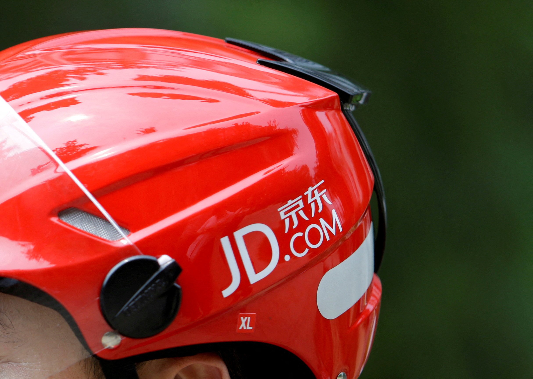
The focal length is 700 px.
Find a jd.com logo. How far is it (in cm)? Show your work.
Pixel: (287, 216)
Endpoints: (222, 291), (331, 202)
Span in pixels = √((331 − 222)² + (291 − 202)²) = 141 px
Physical span ≈ 8.2 cm
Distance from the camera = focal length × physical span ÷ span in pixels = 700 × 8.2 ÷ 141 = 40.7 cm
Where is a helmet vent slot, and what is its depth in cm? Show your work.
Pixel: (91, 224)
Endpoints: (59, 212), (127, 235)
Span in pixels = √((127 − 59)² + (235 − 212)²) = 72 px
Physical span ≈ 3.8 cm
Distance from the camera = focal length × physical span ÷ span in pixels = 700 × 3.8 ÷ 72 = 36.9 cm
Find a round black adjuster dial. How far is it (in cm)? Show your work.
Pixel: (142, 296)
Endpoints: (116, 330), (169, 257)
Span in pixels = √((169 − 116)² + (330 − 257)²) = 90 px
Physical span ≈ 4.7 cm
Distance from the camera = focal length × physical span ÷ span in pixels = 700 × 4.7 ÷ 90 = 36.6 cm
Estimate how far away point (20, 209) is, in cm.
36.0
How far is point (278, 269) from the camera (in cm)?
40.6
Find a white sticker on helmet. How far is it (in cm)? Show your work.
Pixel: (346, 281)
Endpoints: (323, 315), (373, 227)
Span in pixels = √((373 − 323)² + (315 − 227)²) = 101 px
Physical span ≈ 6.5 cm
Distance from the camera = focal length × physical span ÷ span in pixels = 700 × 6.5 ÷ 101 = 45.0 cm
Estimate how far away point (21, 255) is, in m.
0.35
